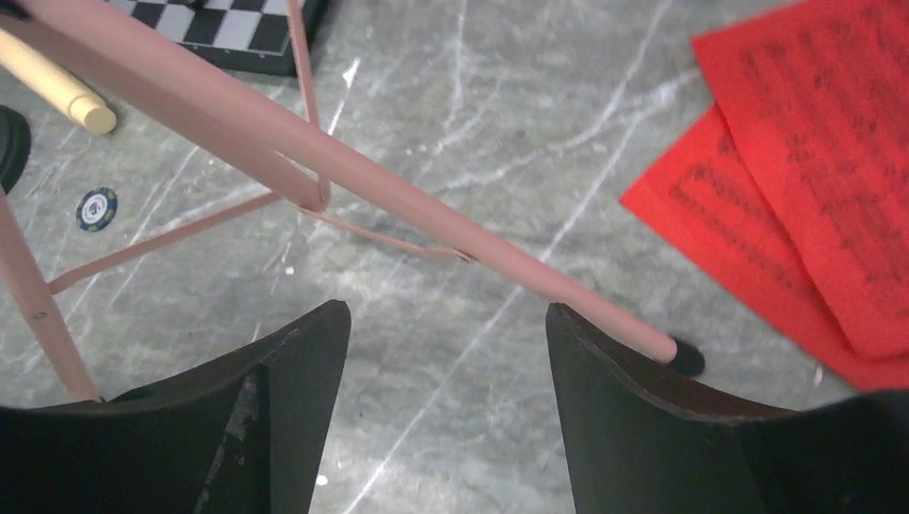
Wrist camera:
The forward distance from the fingertips along the approach axis to the poker chip at <97, 209> is 20.1 centimeters.
The horizontal offset in the image from the tool tip to the poker chip at <97, 209> is 30.9 centimeters left.
